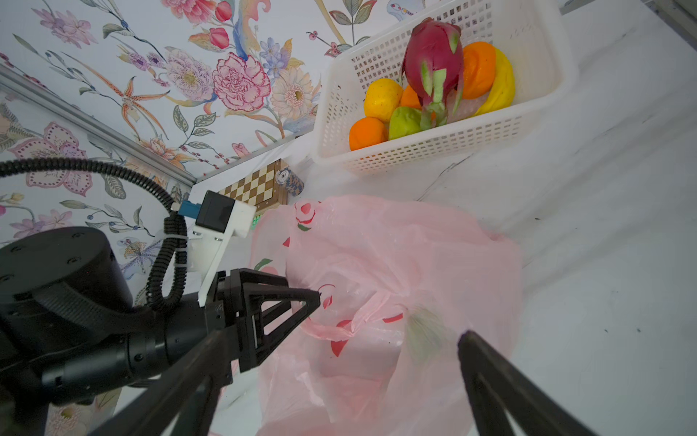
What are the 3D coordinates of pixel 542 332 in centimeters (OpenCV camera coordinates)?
(21.9, 12.4, 26.3)

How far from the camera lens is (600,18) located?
0.370 metres

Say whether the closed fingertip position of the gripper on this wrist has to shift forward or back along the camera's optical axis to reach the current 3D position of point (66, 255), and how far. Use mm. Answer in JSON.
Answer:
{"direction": "forward", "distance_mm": 56}

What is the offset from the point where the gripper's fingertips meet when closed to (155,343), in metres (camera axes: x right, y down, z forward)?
(-0.142, 0.046, 0.091)

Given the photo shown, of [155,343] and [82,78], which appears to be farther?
[82,78]

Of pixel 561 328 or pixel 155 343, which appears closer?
pixel 155 343

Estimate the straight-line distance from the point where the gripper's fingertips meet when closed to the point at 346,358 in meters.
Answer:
0.285

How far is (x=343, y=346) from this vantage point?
1.140 ft

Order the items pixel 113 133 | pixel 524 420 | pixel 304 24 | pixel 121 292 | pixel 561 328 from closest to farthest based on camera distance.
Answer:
pixel 524 420
pixel 121 292
pixel 561 328
pixel 304 24
pixel 113 133

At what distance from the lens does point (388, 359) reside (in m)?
0.321

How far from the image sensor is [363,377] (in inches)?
12.73

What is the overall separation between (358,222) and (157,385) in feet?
0.726

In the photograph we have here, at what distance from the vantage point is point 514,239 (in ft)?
1.018

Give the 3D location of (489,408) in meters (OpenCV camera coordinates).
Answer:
(0.049, 0.061, 0.081)

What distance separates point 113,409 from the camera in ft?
1.980

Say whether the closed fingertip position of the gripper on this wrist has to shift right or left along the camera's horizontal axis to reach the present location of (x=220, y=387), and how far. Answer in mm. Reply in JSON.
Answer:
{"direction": "left", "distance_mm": 47}

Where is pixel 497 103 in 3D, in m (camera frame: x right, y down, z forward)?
(0.231, -0.145, 0.357)

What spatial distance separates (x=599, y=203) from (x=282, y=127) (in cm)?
64.7

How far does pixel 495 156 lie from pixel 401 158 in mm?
138

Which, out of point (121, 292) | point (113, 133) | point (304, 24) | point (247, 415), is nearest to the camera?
point (121, 292)

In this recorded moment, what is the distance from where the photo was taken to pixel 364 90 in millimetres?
539

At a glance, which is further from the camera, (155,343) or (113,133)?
(113,133)

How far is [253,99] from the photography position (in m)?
0.618

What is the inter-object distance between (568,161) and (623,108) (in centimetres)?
8.9

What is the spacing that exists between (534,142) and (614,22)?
0.685 feet

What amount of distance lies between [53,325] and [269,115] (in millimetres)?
591

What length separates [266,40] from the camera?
0.505m
